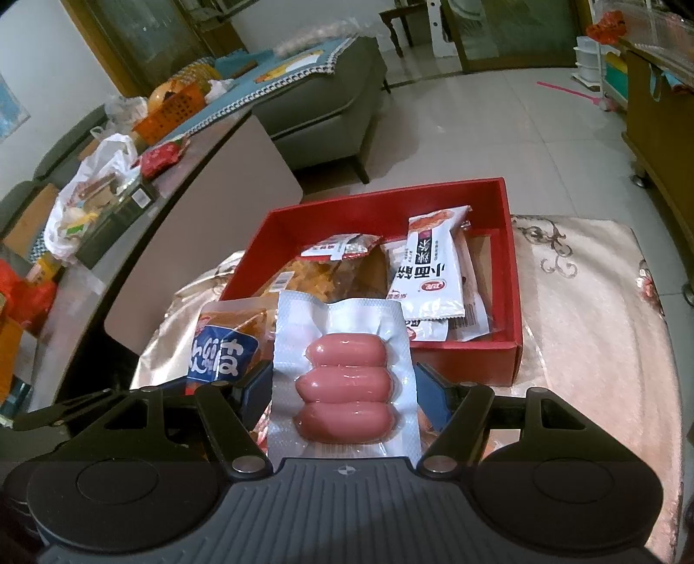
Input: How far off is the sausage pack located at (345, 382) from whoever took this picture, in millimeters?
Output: Looks like 124 mm.
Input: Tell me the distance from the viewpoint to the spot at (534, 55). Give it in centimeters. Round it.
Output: Its depth is about 111 cm.
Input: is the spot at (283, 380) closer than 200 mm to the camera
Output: Yes
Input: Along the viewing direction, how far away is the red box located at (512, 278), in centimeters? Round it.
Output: Close to 21 cm.
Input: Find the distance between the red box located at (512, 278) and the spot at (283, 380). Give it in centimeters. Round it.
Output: approx 18 cm
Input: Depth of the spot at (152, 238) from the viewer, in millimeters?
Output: The depth is 448 mm.
